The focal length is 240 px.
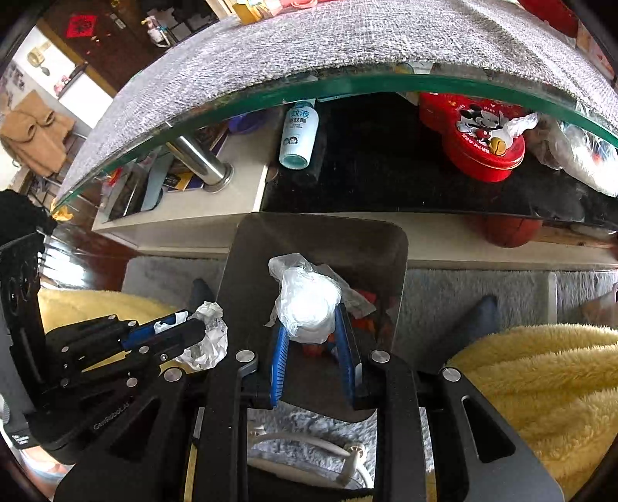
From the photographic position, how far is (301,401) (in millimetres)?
193

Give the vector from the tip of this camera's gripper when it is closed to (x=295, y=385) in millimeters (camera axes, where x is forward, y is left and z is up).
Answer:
(72, 14, -89)

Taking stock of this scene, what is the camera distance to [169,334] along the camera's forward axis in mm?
125

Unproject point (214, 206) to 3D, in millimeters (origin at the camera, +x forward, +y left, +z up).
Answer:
(309, 130, 66)

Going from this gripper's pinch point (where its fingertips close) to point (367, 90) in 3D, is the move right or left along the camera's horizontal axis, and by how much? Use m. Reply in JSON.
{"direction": "right", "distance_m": 0.028}

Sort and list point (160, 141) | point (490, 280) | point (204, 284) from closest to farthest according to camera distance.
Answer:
point (160, 141), point (490, 280), point (204, 284)

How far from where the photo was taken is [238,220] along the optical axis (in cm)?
31.5

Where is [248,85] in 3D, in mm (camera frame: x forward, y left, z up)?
(106, 34, 95)

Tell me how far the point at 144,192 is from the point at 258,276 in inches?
12.90

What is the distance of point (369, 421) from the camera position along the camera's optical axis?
0.352 meters

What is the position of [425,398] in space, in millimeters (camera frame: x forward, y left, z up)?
(62, -39, -48)

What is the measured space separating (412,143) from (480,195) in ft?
0.351

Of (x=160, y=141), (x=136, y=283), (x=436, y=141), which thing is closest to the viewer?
(x=160, y=141)

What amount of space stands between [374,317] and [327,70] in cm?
18.9

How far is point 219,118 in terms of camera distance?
0.403ft

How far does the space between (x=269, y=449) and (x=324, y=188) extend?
51.8 cm

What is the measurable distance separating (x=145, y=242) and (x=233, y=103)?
0.610 metres

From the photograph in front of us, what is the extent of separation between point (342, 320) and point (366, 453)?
0.405m

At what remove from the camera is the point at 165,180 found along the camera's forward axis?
0.363 m

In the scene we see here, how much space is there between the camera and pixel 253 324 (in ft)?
0.779

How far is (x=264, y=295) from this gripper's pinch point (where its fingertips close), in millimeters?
122

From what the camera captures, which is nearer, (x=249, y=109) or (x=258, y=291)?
(x=249, y=109)

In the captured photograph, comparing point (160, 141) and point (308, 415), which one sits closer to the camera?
point (160, 141)

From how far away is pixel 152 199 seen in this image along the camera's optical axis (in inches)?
13.93

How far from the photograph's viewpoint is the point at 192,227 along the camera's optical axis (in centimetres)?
36.4

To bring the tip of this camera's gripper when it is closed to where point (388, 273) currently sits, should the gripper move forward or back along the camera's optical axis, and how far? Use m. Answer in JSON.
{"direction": "forward", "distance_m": 0.079}

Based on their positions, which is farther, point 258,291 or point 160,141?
point 258,291
